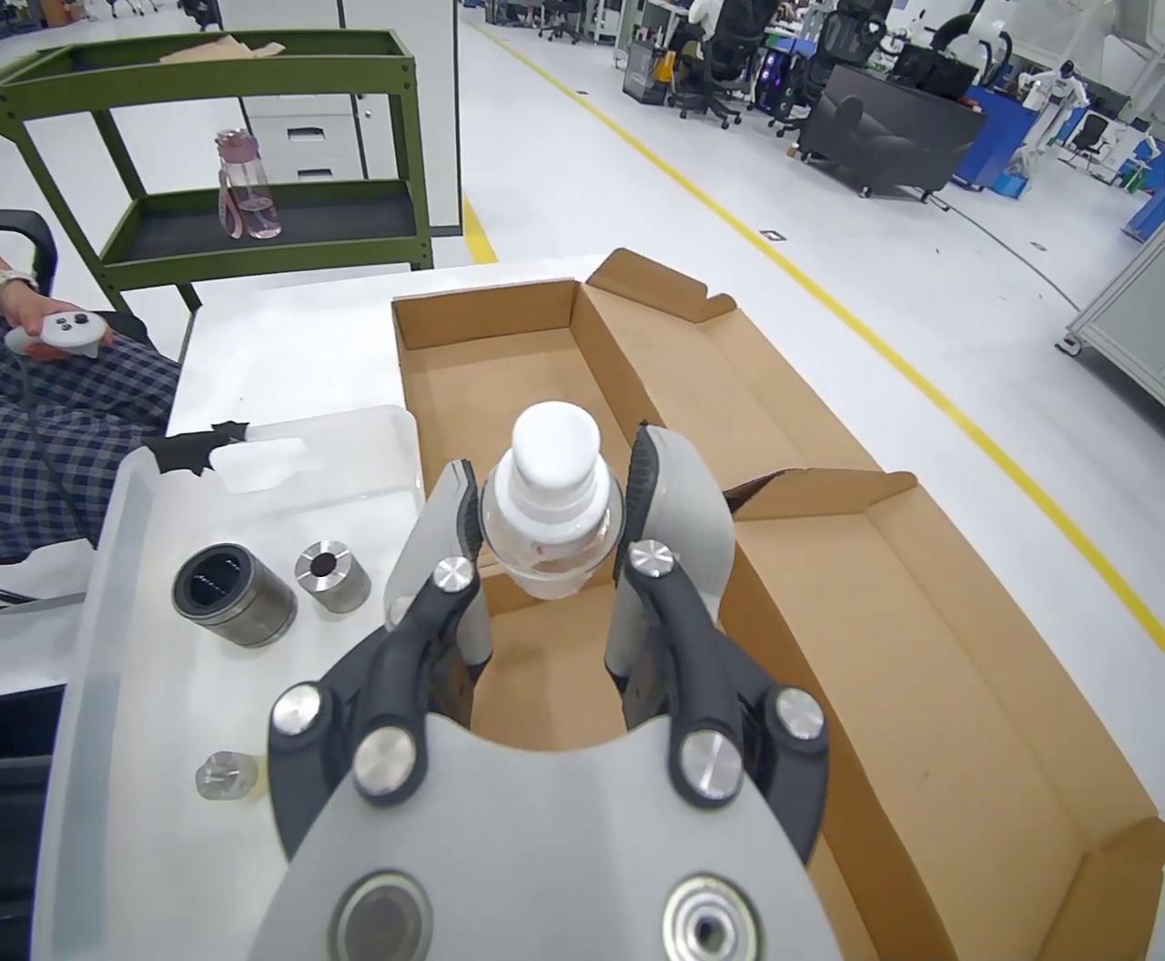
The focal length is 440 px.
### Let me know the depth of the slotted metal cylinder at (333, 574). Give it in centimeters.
30.0 cm.

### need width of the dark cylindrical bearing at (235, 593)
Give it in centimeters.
That'd be about 5.3 cm.

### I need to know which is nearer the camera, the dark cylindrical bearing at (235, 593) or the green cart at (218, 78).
Going with the dark cylindrical bearing.

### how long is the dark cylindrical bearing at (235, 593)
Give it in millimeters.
82 mm end to end.

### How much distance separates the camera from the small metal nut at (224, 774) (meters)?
Depth: 0.234 m.

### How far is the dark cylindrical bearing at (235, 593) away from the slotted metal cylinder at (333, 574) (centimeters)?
It comes to 5.7 cm.

